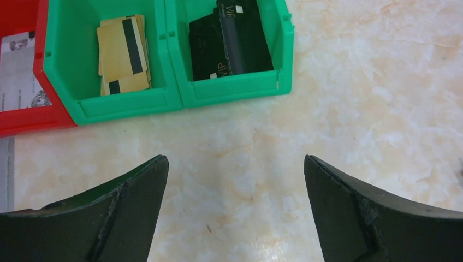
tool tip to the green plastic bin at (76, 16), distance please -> 26.8 centimetres.
